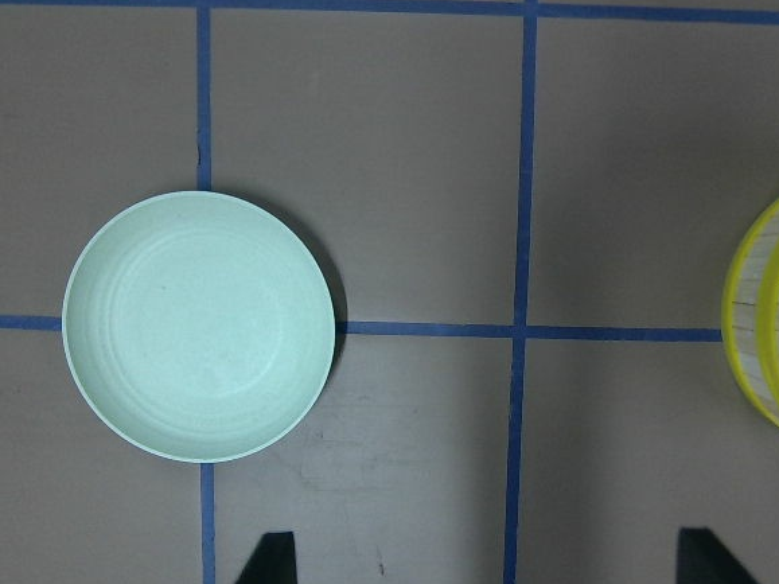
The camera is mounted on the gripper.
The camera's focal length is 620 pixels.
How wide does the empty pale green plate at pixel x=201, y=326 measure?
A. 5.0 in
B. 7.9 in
B. 7.9 in
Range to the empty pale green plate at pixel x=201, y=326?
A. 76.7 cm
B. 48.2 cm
B. 48.2 cm
